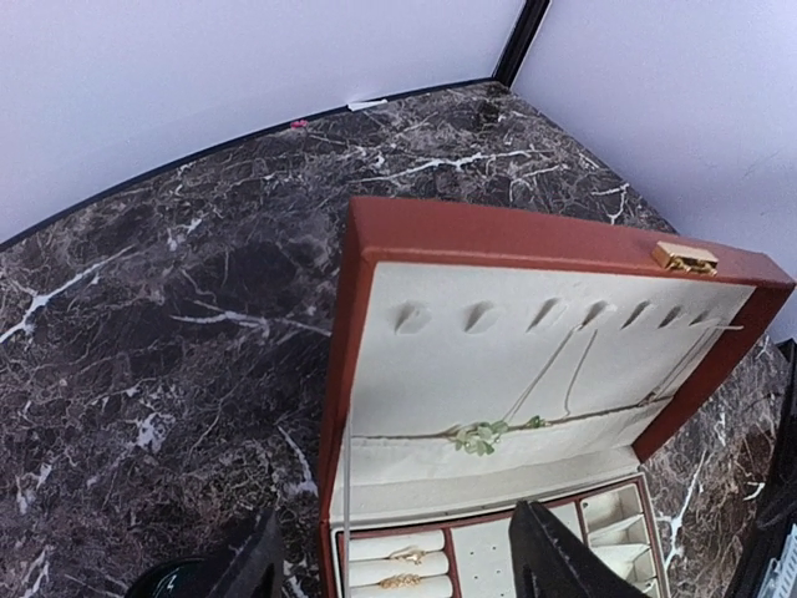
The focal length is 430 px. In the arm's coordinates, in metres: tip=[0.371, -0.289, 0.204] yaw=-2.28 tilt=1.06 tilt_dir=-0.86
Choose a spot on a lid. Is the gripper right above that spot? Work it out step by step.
Lid: pixel (521, 351)
Where the gripper would land: (337, 547)
Gap right in the picture: about 0.060 m
Gap up in the picture: about 0.070 m
Picture right, in the arm's axes = (cos(yaw), sin(yaw)) = (cos(-2.28), sin(-2.28)) = (-0.651, -0.759)
Picture up, in the arm's axes = (-sin(yaw), cos(yaw)) = (0.759, -0.651)
Move = gap right * picture right + gap up * picture up = 0.060 * (-0.651, -0.759) + 0.070 * (0.759, -0.651) = (0.014, -0.091) m
Target = tip + move = (0.371, -0.289) + (0.014, -0.091) = (0.385, -0.380) m
Distance to move = sqrt(0.014^2 + (-0.091)^2) = 0.092 m
Lined up (within 0.02 m)? 0.092 >= 0.02, so no
